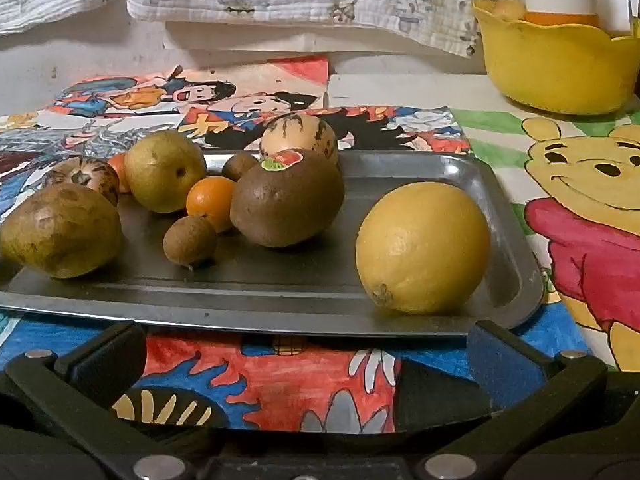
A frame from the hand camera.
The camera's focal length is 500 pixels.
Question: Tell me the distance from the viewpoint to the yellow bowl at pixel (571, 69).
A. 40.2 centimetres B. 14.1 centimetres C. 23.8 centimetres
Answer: A

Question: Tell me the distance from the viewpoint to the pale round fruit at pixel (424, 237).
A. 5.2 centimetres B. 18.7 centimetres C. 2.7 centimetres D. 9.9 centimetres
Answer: B

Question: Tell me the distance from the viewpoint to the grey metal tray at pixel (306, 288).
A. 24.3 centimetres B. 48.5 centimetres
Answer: A

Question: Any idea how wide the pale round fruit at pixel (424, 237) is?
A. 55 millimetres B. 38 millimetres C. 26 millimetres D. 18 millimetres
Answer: A

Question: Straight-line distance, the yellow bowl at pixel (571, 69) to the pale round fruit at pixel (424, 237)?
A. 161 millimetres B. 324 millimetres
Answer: B

